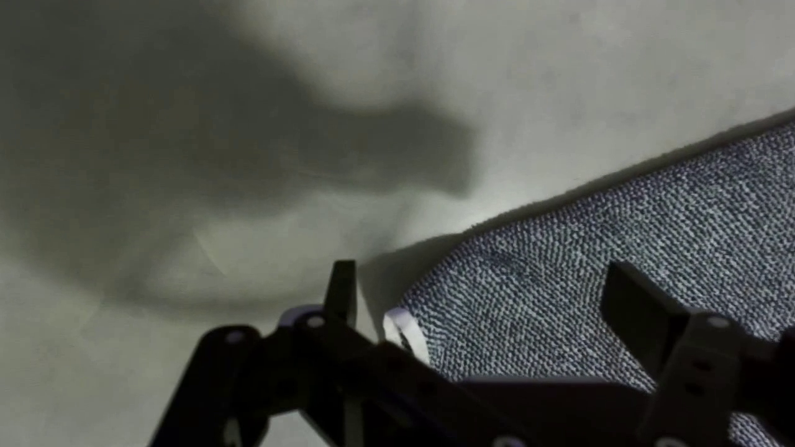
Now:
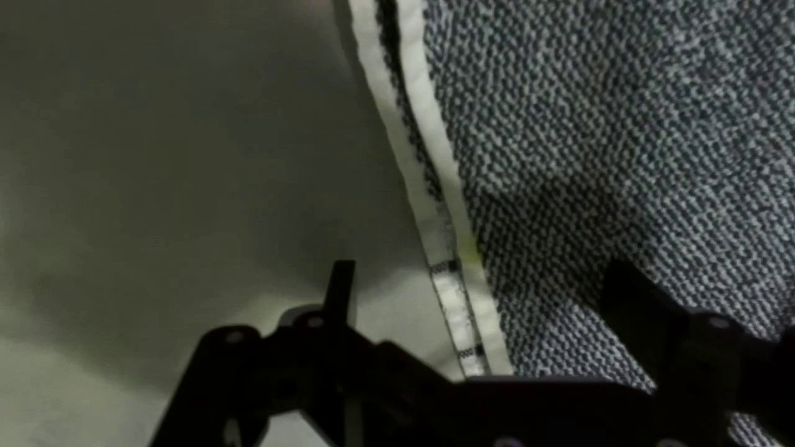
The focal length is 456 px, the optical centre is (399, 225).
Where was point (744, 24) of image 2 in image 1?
[598, 340]
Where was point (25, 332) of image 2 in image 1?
out of view
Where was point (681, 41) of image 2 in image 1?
[566, 351]
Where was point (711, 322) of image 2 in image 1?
on the gripper
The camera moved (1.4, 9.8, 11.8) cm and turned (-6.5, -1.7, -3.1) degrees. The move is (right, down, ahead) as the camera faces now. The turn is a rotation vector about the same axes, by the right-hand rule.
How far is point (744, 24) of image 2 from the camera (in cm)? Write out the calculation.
In image 1: (598, 340)
Lens distortion: small
Without the rotation = (598, 340) rotated by (6.5, 1.7, 3.1) degrees = (604, 298)
Parallax in y = 298 - 24 = 274 px
Pixels from centre = 298 - 225 = 73 px
Depth = (focal length * move down - pixels from centre * move ahead) / parallax = (456 * 9.8 - 73 * 11.8) / 274 = (4468.8 - 861.4) / 274 = 3607.4 / 274 = 13.2 cm
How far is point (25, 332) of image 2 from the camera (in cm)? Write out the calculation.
In image 1: out of view, so can't triangulate
Depth: about 17.2 cm
